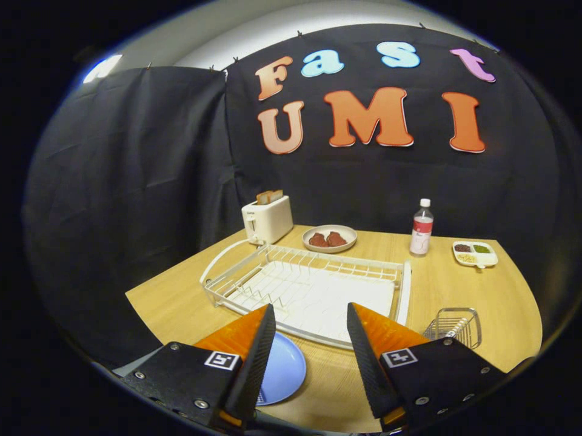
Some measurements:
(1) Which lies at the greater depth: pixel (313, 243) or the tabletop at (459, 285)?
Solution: pixel (313, 243)
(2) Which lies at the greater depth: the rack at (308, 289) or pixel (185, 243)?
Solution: pixel (185, 243)
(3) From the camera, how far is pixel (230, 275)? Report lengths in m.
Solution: 0.445 m
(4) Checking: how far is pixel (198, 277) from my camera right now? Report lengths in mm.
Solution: 519 mm
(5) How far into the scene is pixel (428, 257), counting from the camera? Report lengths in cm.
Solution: 46.3 cm
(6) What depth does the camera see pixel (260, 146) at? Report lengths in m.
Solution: 0.965 m
